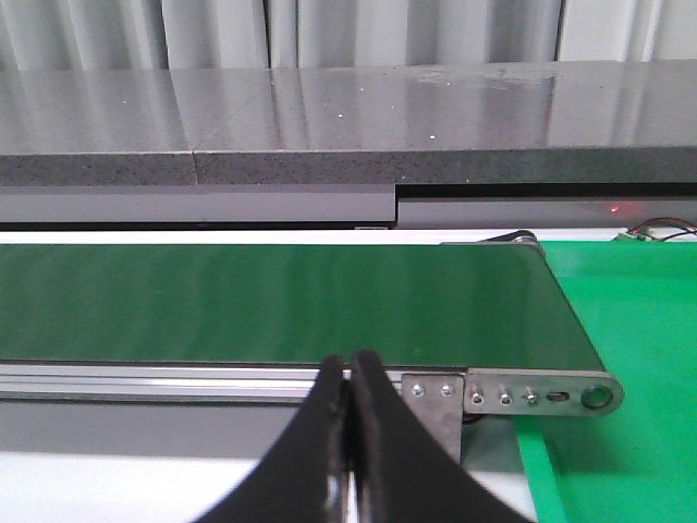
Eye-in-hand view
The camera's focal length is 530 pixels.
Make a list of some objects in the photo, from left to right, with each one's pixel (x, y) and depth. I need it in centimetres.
1. dark green board: [490, 305]; 34.2 cm
2. dark green board: [636, 301]; 46.0 cm

